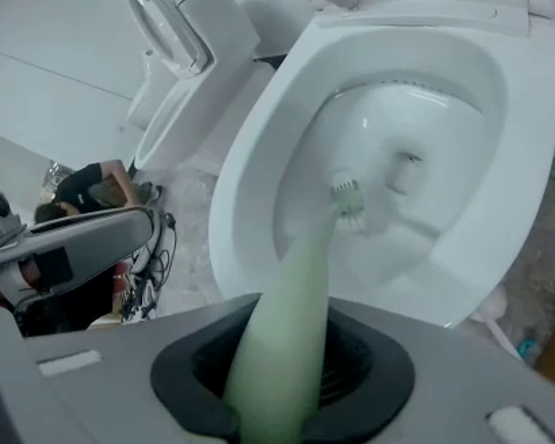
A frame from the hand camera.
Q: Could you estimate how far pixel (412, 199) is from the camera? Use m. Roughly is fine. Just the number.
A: 0.37
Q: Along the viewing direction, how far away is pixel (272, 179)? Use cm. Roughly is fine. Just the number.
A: 30
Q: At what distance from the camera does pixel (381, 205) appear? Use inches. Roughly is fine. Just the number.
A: 16
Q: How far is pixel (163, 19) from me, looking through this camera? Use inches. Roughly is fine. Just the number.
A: 16
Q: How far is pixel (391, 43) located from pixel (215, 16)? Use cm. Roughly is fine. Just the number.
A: 63
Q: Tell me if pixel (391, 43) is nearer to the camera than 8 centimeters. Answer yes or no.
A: No
